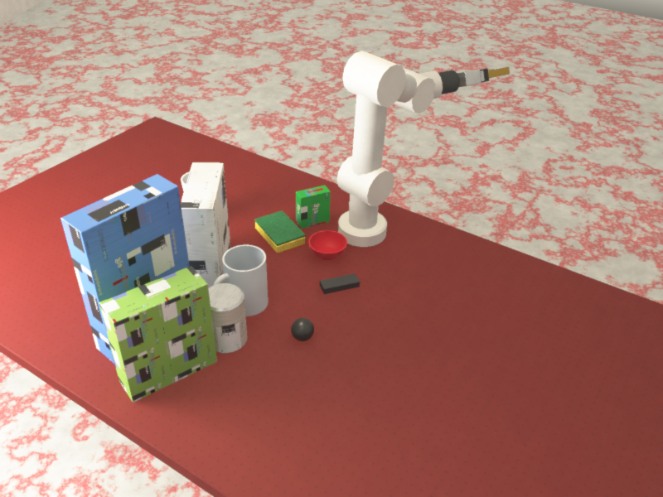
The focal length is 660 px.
In three-dimensional space, how far apart are the box at column 312, row 206 and point column 202, row 347? [meters] Digits only.
0.47
How far from the camera would you say point column 488, row 343 is? [meters] Digits only.
1.23
Which has the larger depth value, the box at column 312, row 206 or point column 542, row 240?
point column 542, row 240
Report the depth value at the sponge at column 279, row 231. [meters] Digits only.
1.45
Which is closer to the camera if you compare point column 300, row 240 and the mug at column 247, row 278?
mug at column 247, row 278
How far is the mug at column 247, row 278 away from point column 626, row 283? [meters] Digits only.
1.67
Which of point column 51, row 381 and point column 626, row 283 is at the greater distance from the camera?
point column 626, row 283
In this picture, how far from the camera is point column 202, row 347? [meters] Digits only.
1.13
